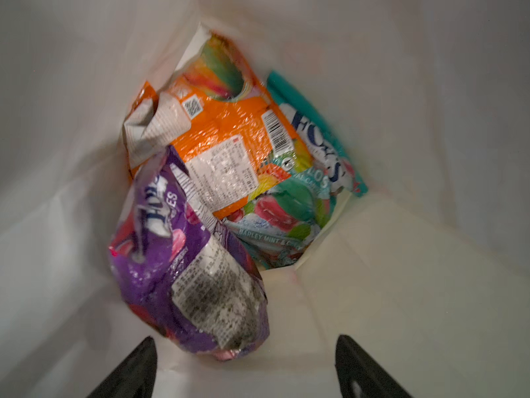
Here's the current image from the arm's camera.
The purple foil packet is positioned to the gripper's left.
The end effector points straight at the barcode @ [279, 136] after shifting 1.0 inches right and 2.3 inches up.
In the wrist camera frame, the gripper points at the purple foil packet by going up.
The forward offset of the barcode @ [279, 136] from the gripper's fingertips along the approach axis is 4.6 inches.
